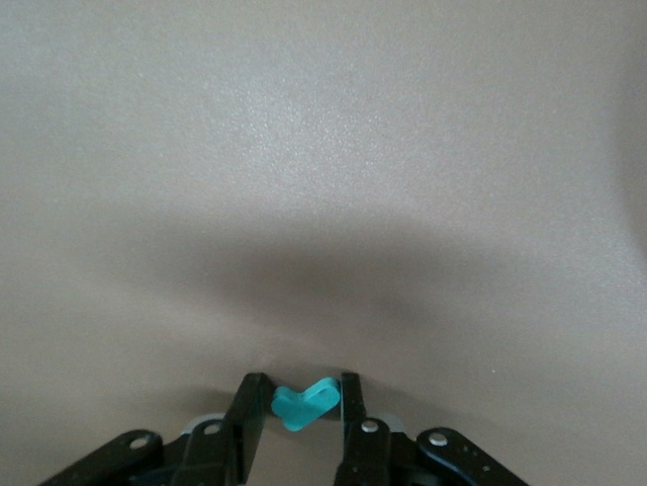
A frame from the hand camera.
Operator: What's the z-distance of the tiny teal foam letter located at x=303, y=403 from the camera, in m? A rough figure will do.
Robot: 0.15
Operator: The spot at x=476, y=376: less than 0.11 m from camera? Write 1 for yes and 0 for no.
Robot: 0
Operator: Distance of the tiny teal foam letter located at x=303, y=403 relative to the spot at x=206, y=362, in m? A rough figure will do.
Robot: 0.04
Operator: How far into the scene is the spot at x=270, y=125, counting from the camera, in m? A rough figure will do.
Robot: 0.14
Operator: Give the depth of the spot at x=334, y=147 relative to the camera. Answer in m. A rough figure will do.
Robot: 0.15
Operator: What's the distance between the spot at x=476, y=376 and the spot at x=121, y=285, in m? A rough figure will do.
Robot: 0.14
Operator: Using depth, how far is the spot at x=270, y=125 from the spot at x=289, y=425, in m? A rough figure will do.
Robot: 0.11
